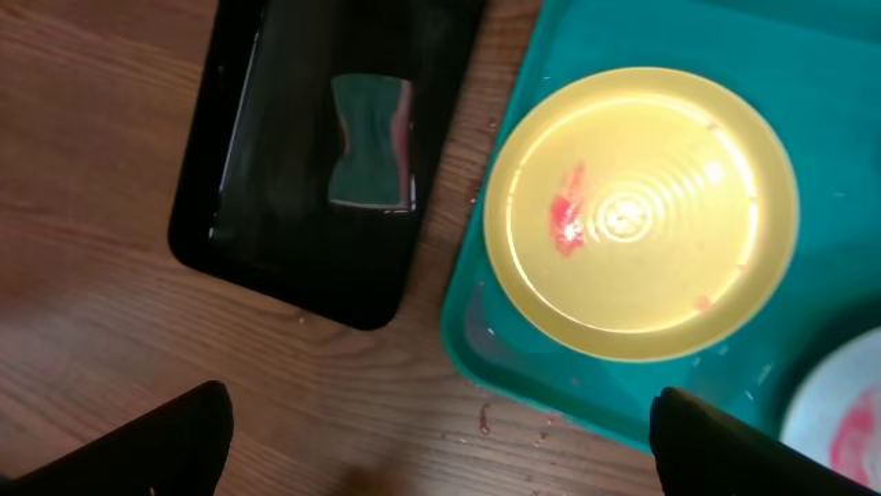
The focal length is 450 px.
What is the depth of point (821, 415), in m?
0.274
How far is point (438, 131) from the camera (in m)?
0.324
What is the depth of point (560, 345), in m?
0.316
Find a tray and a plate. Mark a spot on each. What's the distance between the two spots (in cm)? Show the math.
Tray: at (790, 53), depth ≈ 27.8 cm
Plate: at (640, 214), depth ≈ 29.8 cm
Offset in the image plane ≈ 13.2 cm
Depth offset = 29.8 − 27.8 = 2.0 cm
Straight-line distance = √(offset in the image plane² + depth offset²) = √(13.2² + 2.0²) = 13.4 cm
